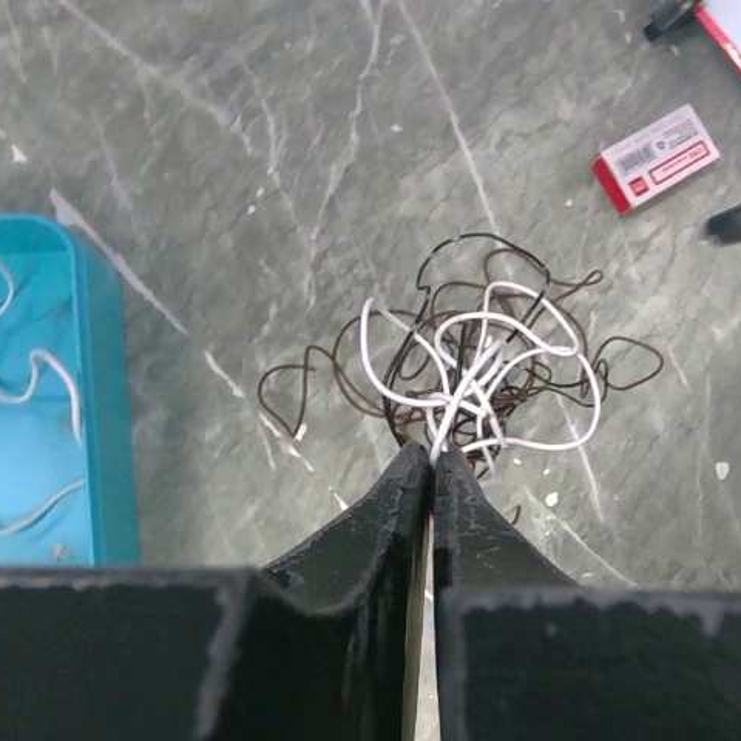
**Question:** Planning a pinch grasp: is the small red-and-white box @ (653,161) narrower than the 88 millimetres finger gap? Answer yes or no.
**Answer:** Yes

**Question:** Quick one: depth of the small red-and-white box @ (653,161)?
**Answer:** ~388 millimetres

